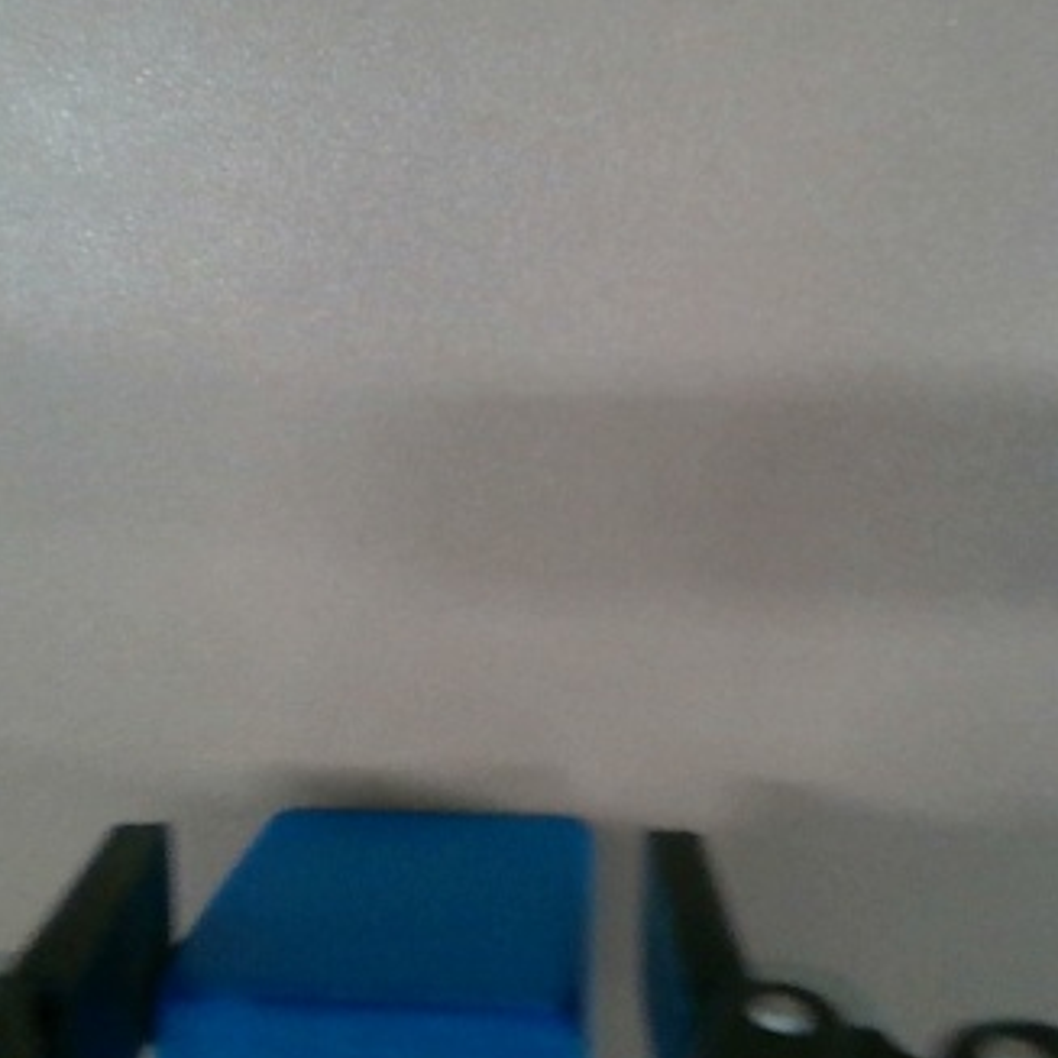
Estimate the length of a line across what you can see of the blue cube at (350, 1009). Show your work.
Actual size ~ 4.6 cm
Edge pixels: (163, 1009), (587, 1009)
Size in the image = 587 - 163 = 424 px
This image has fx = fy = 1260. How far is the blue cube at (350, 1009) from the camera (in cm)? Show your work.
Depth = focal length * actual size / size in the image = 1260 * 4.6 / 424 = 13.7 cm
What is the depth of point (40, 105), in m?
0.17
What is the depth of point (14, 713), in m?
0.18
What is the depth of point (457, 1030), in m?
0.13
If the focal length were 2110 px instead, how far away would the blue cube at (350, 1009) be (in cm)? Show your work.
Depth = focal length * actual size / size in the image = 2110 * 4.6 / 424 = 22.9 cm
